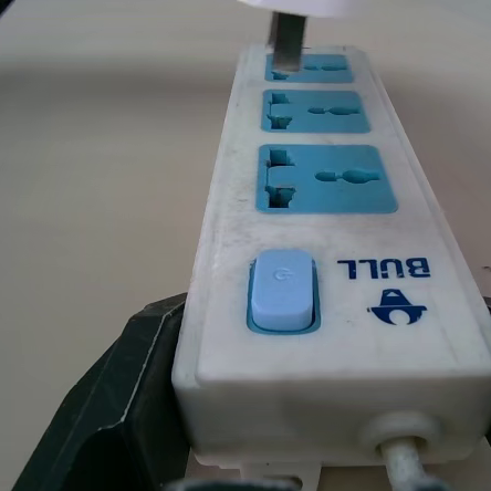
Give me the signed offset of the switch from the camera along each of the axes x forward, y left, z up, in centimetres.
7.5, 0.2, -0.3

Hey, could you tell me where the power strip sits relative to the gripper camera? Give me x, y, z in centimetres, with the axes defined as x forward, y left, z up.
7.2, -0.8, -1.1

